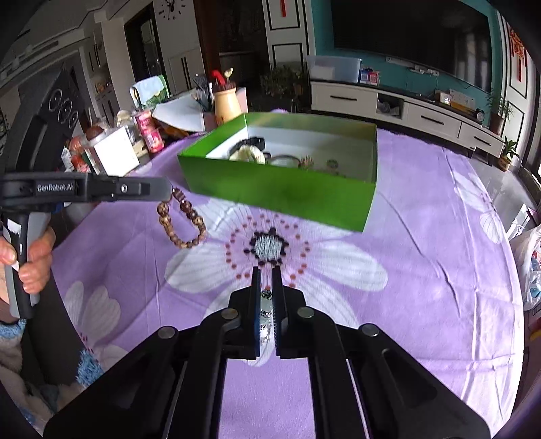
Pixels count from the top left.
Of pixel 337,49 and pixel 270,201, which lies nearer to the camera? pixel 270,201
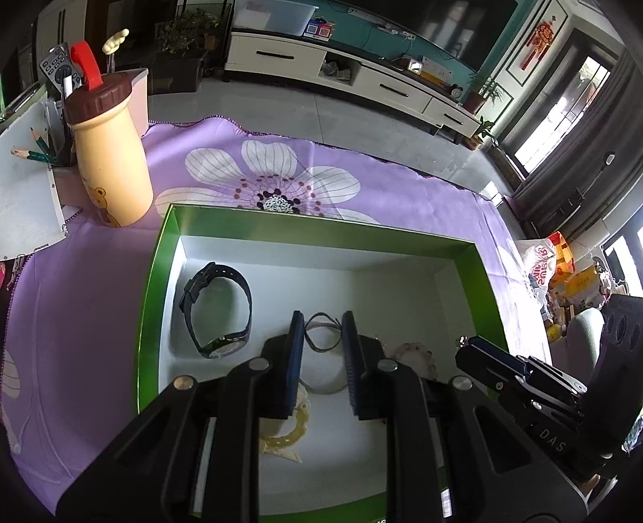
Of pixel 331,80 and pixel 274,51, which lies nearer to the camera? pixel 274,51
